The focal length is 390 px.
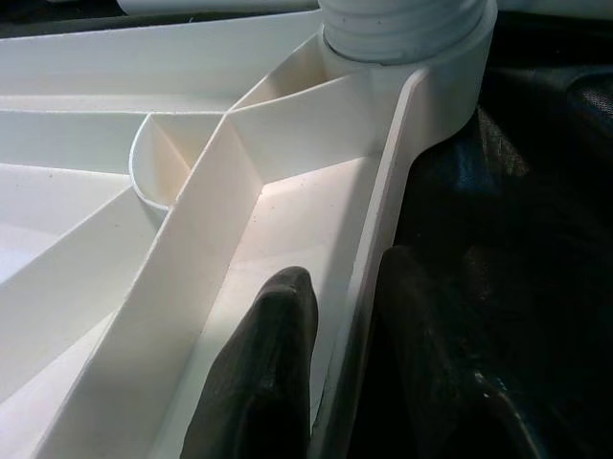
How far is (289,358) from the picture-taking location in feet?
0.210

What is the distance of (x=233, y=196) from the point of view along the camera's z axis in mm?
140

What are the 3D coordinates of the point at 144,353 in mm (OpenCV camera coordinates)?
(-46, 35, 109)

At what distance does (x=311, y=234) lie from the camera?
0.434 feet

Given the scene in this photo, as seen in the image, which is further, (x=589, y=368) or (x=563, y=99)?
(x=563, y=99)

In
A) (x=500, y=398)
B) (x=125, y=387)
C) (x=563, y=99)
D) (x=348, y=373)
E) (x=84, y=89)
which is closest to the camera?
(x=500, y=398)

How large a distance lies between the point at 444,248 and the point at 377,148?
0.050 metres

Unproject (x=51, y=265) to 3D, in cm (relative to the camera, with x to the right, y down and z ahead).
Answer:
(-8.5, 1.2, 12.8)

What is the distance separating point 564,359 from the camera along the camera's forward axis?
0.300ft

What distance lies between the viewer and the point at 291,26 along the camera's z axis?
0.164 meters

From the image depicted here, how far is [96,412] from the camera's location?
0.311ft

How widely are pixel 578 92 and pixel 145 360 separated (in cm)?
16.0

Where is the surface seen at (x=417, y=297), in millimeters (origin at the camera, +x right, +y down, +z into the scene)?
(20, 13, 73)

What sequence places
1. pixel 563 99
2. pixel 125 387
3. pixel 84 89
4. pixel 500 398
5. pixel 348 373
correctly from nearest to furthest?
1. pixel 500 398
2. pixel 348 373
3. pixel 125 387
4. pixel 563 99
5. pixel 84 89

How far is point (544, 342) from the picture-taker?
0.093 m

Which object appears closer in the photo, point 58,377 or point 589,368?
point 589,368

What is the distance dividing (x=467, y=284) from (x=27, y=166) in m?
0.219

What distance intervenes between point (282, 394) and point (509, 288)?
7.1 centimetres

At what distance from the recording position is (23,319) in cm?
11.9

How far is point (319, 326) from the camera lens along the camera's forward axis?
0.113 metres

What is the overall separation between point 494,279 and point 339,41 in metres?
0.087

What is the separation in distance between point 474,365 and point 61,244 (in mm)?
131
